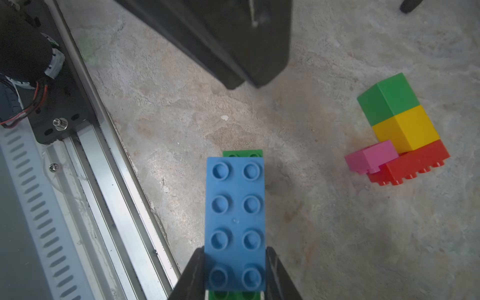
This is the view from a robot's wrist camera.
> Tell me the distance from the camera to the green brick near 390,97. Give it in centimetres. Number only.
18.4
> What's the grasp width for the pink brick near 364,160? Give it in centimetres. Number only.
2.6
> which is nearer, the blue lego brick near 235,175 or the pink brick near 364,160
blue lego brick
